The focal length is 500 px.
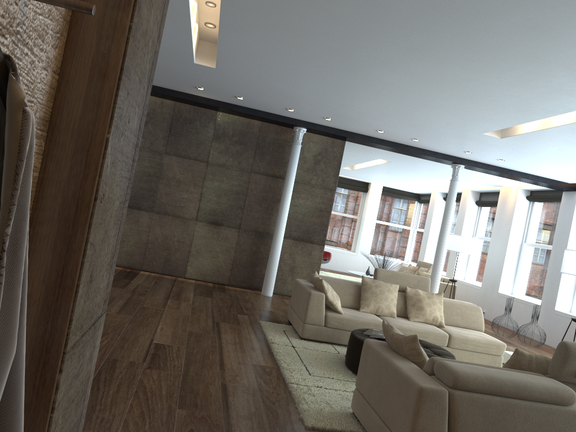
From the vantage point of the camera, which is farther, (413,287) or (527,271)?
(527,271)

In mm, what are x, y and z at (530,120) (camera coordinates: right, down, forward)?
(2774, -1090, 5702)

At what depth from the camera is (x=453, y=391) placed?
282cm

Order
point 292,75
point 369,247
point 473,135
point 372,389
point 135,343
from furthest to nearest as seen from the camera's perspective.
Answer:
point 369,247, point 473,135, point 292,75, point 135,343, point 372,389

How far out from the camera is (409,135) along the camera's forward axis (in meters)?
7.82

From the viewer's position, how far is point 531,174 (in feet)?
29.5

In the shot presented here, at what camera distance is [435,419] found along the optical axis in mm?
2793

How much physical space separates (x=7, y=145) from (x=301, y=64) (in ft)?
16.7

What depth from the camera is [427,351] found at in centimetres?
482

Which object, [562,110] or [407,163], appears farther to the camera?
[407,163]

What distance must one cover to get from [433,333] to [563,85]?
10.0 feet

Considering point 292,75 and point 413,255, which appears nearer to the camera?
point 292,75

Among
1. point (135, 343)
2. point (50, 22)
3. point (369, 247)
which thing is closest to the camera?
point (50, 22)

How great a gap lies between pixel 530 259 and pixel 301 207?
536cm

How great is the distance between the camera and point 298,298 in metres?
6.20

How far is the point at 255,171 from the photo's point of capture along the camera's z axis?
8.61 m

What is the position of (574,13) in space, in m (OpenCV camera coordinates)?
(1.83, -1.29, 3.18)

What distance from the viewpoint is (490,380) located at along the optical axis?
9.37 feet

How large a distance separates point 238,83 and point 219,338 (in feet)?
11.2

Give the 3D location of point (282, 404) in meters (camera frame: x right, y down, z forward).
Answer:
(-0.04, 1.39, 3.69)

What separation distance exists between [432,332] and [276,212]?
144 inches

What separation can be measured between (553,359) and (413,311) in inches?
124

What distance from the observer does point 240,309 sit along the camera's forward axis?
269 inches
